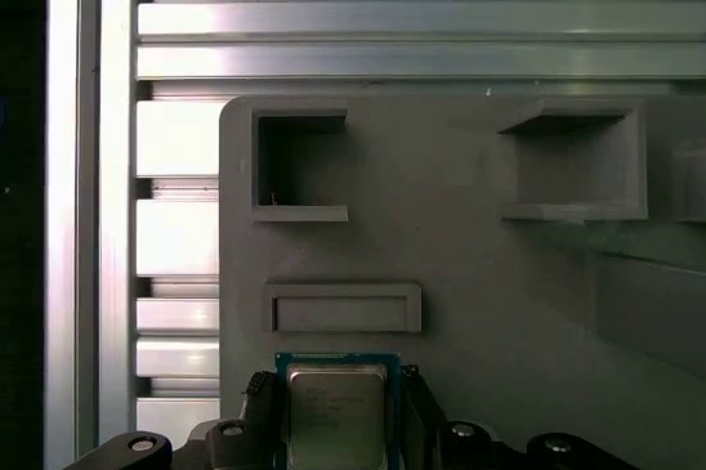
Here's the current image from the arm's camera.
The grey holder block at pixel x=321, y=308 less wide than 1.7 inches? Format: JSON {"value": true}
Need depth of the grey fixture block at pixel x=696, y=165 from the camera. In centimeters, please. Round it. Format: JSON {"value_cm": 19}
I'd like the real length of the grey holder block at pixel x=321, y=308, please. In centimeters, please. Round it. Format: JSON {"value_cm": 6}
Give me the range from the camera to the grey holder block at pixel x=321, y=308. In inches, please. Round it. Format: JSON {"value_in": 7}
